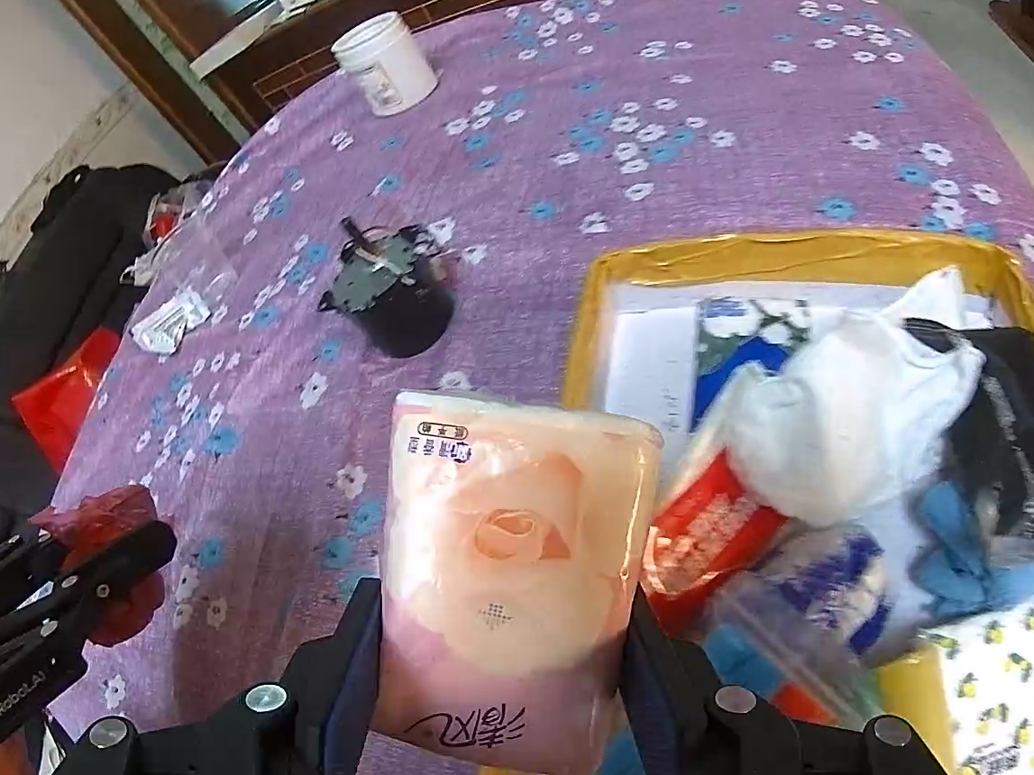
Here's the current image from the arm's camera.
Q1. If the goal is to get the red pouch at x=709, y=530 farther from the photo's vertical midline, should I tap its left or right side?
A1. Left

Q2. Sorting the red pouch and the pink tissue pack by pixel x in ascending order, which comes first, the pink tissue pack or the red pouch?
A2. The pink tissue pack

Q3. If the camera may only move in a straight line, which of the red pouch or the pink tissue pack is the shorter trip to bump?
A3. The pink tissue pack

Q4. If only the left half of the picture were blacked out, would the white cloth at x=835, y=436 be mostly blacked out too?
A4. No

